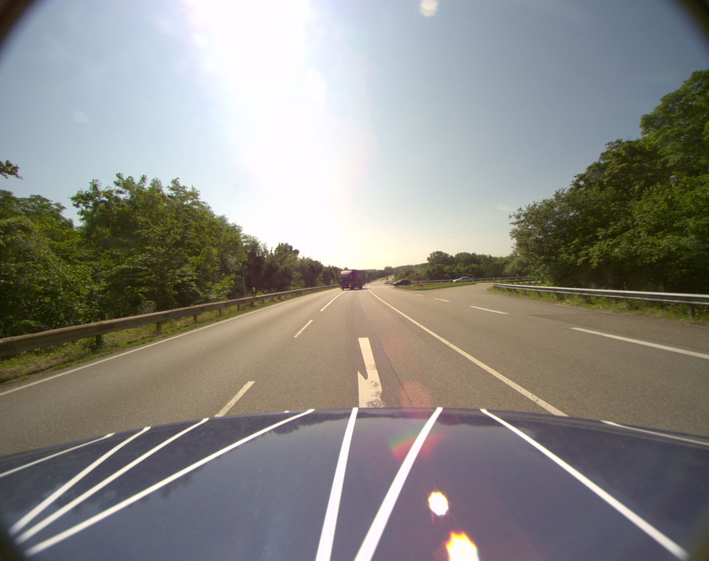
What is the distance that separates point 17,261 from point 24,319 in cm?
245

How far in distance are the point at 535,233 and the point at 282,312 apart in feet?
71.6

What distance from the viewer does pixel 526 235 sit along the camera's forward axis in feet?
76.6

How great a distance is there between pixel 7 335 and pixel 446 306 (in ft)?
61.4

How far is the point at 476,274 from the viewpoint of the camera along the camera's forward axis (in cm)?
7348

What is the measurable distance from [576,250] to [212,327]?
25162 millimetres

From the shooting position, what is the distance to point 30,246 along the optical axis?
9828mm

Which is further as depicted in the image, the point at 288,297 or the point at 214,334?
the point at 288,297

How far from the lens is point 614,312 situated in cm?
957

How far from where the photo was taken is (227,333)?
847 centimetres

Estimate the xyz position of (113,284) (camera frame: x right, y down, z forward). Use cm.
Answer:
(-1600, 8, 1641)

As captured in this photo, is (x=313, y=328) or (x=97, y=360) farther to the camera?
(x=313, y=328)

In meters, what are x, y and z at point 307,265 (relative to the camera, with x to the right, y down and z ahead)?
(-10.71, -3.96, 55.48)

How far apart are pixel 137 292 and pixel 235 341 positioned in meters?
11.0

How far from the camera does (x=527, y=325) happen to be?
26.6ft

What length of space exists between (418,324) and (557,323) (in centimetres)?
442

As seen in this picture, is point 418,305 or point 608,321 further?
point 418,305

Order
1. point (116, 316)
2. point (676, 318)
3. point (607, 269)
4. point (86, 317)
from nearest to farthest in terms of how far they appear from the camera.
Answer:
1. point (676, 318)
2. point (86, 317)
3. point (116, 316)
4. point (607, 269)

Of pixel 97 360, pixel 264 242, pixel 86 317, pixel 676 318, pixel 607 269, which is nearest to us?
pixel 97 360

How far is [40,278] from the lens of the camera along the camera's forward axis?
9.15 meters

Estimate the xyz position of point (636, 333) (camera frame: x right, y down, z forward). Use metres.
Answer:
(7.42, 1.32, 6.59)

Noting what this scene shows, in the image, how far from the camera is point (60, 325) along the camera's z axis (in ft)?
33.9

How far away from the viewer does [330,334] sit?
767cm
